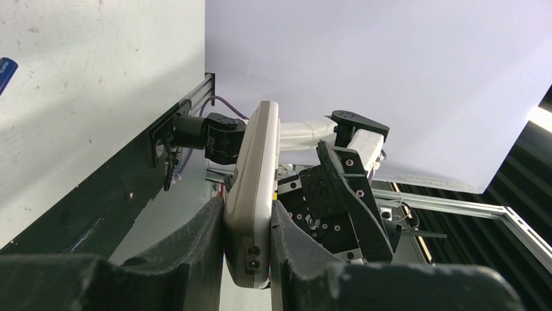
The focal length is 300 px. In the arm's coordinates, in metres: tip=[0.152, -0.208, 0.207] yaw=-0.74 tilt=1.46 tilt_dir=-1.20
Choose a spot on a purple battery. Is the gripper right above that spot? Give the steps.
Purple battery: pixel (6, 66)
Spot straight below the gripper: left of the picture
Offset right in the picture ≈ 0.079 m
Offset up in the picture ≈ -0.040 m
Picture right, in the arm's axes = (cos(yaw), sin(yaw)) = (cos(-0.74), sin(-0.74)) = (0.738, -0.674)
Picture up, in the arm's axes = (-sin(yaw), cos(yaw)) = (0.674, 0.738)
Move = offset right × picture right + offset up × picture up = 0.079 × (0.738, -0.674) + (-0.040) × (0.674, 0.738) = (0.031, -0.083) m
Target = tip + move = (0.152, -0.208) + (0.031, -0.083) = (0.183, -0.291) m
Length of the move = √(0.031² + (-0.083)²) = 0.089 m
Lined up (within 0.02 m)? 0.089 ≥ 0.02, so no
